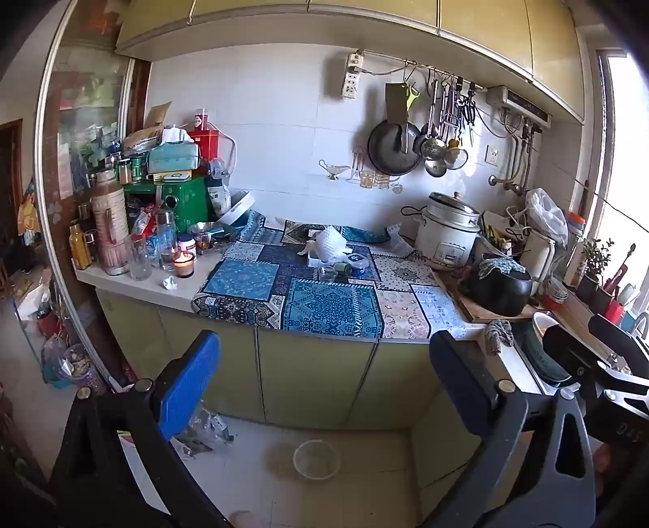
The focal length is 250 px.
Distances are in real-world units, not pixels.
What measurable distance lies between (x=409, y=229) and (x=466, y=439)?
0.852 m

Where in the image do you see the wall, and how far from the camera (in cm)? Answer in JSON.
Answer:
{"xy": [353, 134], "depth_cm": 86.5}

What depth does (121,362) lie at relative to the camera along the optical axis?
0.723 metres

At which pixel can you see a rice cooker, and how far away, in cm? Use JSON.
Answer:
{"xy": [446, 236], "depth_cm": 79.9}

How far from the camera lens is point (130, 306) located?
0.591 metres

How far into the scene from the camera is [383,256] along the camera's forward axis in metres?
0.940

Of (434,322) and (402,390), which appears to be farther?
(402,390)

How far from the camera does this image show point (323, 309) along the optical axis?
611 mm

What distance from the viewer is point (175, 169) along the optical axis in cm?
70.9

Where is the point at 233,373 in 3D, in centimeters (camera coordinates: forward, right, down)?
(72.2, -30.0, 35.8)

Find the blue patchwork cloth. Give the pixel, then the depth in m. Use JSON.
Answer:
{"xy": [333, 309], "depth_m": 0.616}

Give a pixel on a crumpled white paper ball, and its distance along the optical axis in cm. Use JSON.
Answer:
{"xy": [169, 283], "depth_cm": 57.6}

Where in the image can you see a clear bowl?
(316, 459)

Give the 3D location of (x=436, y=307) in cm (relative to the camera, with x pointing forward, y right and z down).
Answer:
(67.1, 32.1, 12.8)

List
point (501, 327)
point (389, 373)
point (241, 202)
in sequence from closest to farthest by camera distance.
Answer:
point (501, 327)
point (389, 373)
point (241, 202)

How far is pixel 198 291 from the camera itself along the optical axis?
59.5cm

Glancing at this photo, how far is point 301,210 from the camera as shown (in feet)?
3.299

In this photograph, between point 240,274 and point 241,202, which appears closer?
point 240,274

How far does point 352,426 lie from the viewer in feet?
2.900

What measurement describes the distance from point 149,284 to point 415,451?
118.4 centimetres

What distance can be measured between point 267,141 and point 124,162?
0.564 meters

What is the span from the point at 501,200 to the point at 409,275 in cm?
66.5

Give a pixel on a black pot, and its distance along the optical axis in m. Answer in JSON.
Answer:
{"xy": [497, 286], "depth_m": 0.614}
